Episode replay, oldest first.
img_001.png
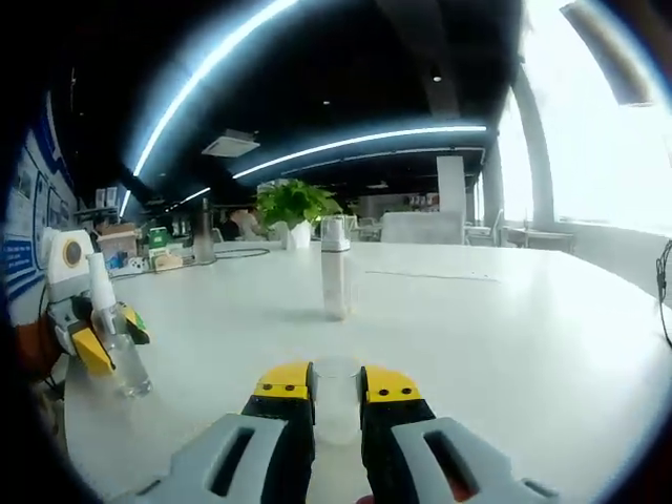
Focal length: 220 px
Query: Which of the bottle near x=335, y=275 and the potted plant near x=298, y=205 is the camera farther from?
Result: The potted plant
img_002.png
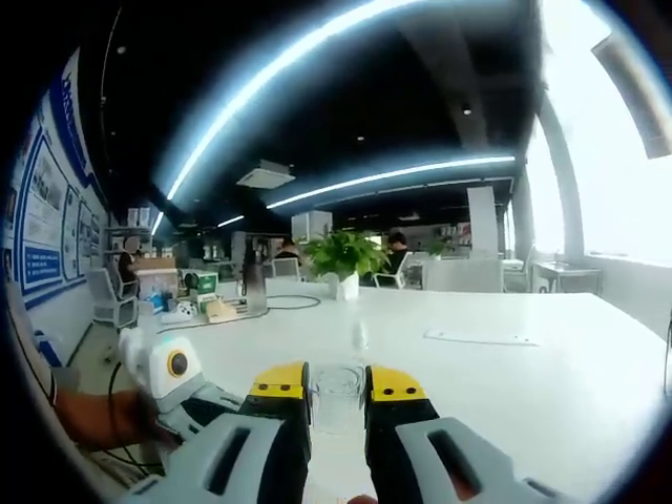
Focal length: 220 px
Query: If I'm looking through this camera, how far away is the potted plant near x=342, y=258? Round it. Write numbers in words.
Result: Ninety-two centimetres
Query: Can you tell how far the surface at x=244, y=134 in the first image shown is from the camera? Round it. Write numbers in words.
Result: Three hundred twenty-seven centimetres
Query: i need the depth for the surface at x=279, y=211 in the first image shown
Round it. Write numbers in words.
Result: Eighty-seven centimetres
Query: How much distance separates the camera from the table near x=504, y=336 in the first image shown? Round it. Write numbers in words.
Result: Seventeen centimetres
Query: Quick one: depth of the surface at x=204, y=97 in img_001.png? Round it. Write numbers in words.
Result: One hundred ninety-four centimetres
